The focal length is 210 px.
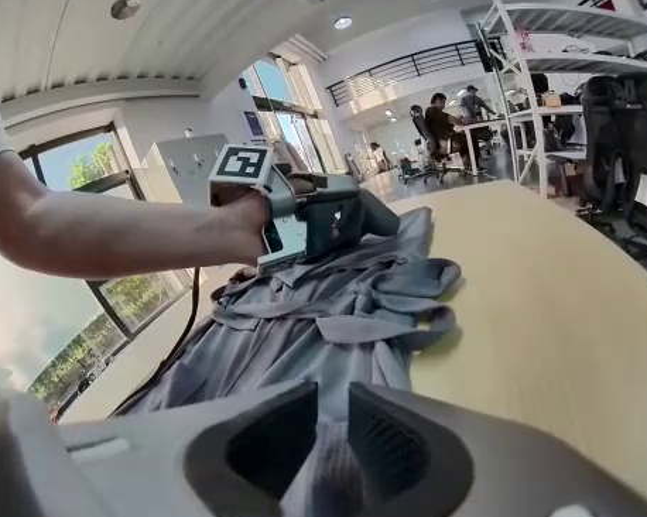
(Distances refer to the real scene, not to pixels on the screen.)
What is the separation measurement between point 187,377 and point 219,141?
2.66 m

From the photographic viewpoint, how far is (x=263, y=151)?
246 millimetres

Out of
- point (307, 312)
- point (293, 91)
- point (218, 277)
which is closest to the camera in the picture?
point (307, 312)

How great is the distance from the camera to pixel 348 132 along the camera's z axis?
5.87m

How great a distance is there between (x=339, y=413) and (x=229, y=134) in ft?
11.83

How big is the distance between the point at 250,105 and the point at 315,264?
422.5cm

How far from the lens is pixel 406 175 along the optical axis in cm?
420.7

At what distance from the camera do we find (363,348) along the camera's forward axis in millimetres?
180

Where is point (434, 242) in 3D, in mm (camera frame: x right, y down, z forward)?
(187, -30, 334)

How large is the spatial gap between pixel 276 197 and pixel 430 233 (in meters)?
0.28

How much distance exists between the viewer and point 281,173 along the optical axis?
0.805ft

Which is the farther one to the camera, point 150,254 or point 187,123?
point 187,123

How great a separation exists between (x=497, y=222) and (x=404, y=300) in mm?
278

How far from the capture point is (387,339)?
16.5cm

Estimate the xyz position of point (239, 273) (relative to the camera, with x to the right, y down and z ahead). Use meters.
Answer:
(-0.190, 0.032, 0.465)

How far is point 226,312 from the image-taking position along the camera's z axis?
0.34 metres

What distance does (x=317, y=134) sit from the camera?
18.499ft

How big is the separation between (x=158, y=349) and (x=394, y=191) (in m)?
3.79

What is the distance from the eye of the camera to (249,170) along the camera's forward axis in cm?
23.1

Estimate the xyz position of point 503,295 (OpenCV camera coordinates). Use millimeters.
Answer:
(188, 36, 179)

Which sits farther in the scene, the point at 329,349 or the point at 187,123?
the point at 187,123

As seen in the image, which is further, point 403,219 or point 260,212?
point 403,219

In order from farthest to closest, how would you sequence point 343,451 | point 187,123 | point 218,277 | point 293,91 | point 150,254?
point 293,91, point 187,123, point 218,277, point 150,254, point 343,451
